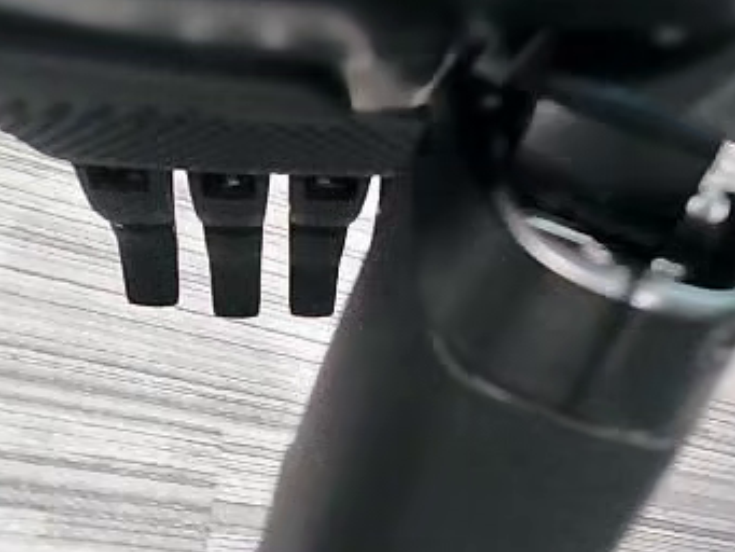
pixel <628, 509> depth from viewpoint: 2.4 in
pixel <509, 249> distance from lens: 2.0 in
viewer distance to pixel <39, 518>: 19.1 in
